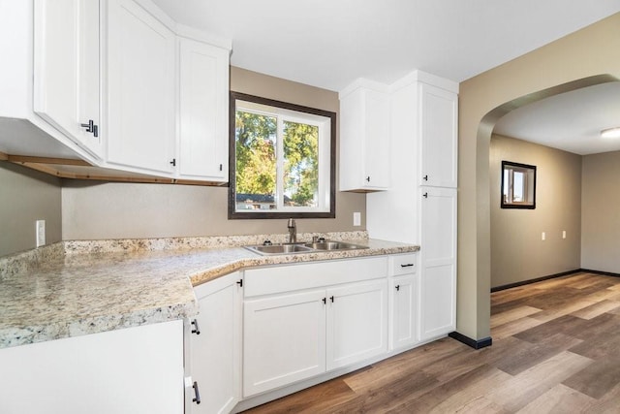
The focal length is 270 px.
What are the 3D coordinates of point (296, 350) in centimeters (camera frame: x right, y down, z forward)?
(-8, 91, 171)

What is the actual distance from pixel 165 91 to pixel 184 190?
26.9 inches

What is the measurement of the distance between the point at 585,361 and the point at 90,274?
135 inches

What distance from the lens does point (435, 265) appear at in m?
2.32

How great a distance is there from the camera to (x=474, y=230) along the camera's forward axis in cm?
233

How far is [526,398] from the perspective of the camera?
1724mm

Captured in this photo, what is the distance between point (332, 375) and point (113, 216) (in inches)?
71.7

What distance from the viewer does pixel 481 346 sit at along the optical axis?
2336mm

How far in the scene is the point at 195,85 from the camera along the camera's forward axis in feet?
5.66

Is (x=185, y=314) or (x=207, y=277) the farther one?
(x=207, y=277)

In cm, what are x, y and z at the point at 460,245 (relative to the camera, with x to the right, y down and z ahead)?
(136, 35, 244)

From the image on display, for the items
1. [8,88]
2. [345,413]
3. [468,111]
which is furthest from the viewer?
[468,111]

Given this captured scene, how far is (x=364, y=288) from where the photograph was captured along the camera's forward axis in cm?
197

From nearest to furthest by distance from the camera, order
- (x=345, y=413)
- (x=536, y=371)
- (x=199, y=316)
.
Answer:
(x=199, y=316), (x=345, y=413), (x=536, y=371)

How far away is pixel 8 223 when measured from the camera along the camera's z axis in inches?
42.0

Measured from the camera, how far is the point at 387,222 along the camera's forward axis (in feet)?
8.29

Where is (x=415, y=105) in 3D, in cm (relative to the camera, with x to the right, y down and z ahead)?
(89, -86, 228)

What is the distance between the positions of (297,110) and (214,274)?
1676 mm

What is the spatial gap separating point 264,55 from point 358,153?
1.08 m

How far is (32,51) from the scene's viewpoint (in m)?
0.65

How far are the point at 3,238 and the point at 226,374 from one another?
1.14 m

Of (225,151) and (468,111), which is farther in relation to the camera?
(468,111)

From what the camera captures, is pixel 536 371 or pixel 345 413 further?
pixel 536 371
